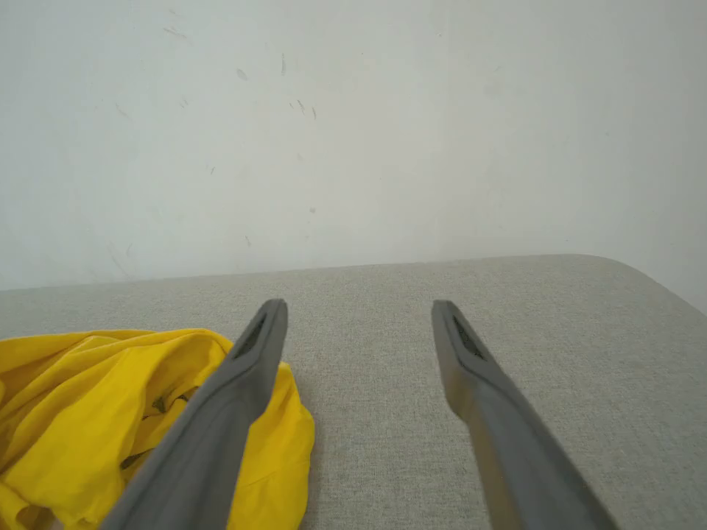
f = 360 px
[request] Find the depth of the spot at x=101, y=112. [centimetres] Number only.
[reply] 55.2
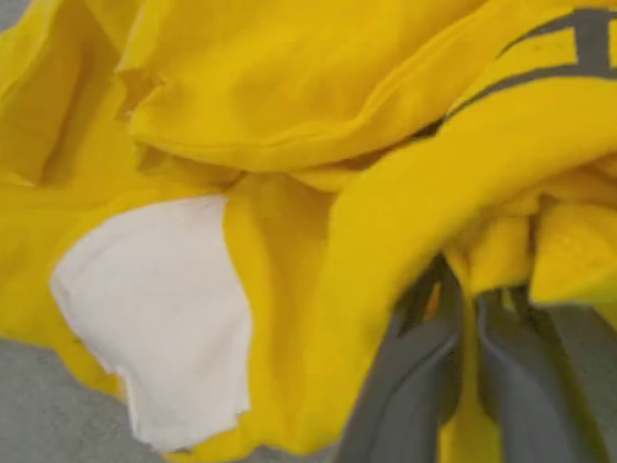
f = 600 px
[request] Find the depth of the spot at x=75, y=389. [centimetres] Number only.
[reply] 19.3
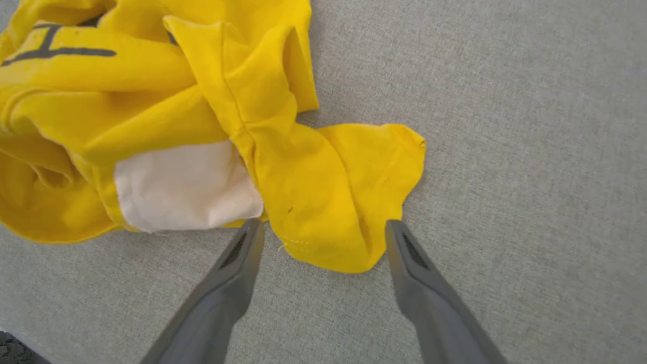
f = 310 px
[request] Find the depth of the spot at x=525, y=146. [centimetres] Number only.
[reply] 16.9
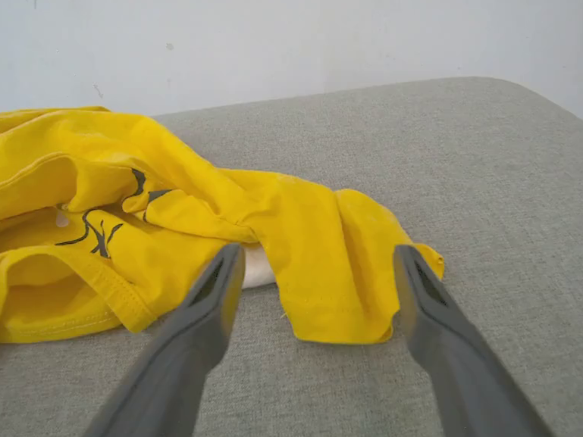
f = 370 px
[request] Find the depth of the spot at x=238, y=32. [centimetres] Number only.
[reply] 51.8
